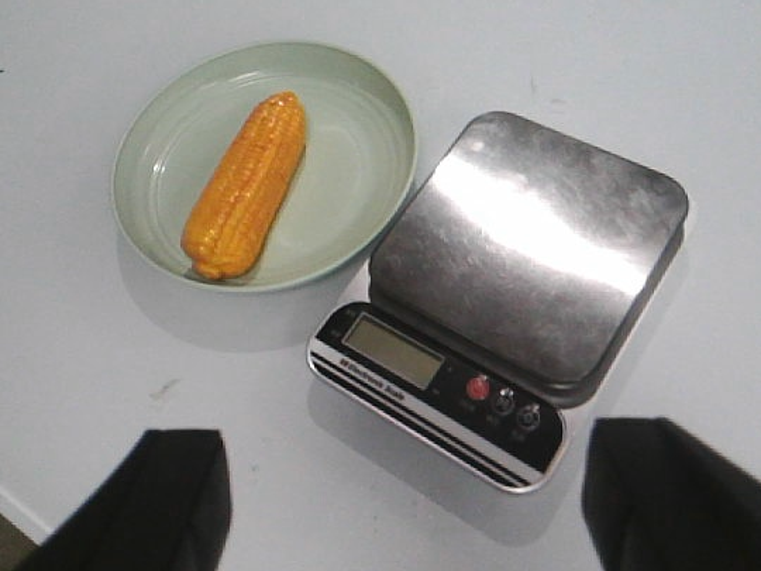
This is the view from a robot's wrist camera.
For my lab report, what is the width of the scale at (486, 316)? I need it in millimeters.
139 millimeters
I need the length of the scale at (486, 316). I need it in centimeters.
19.5 centimeters
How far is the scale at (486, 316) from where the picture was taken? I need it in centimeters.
36.2 centimeters
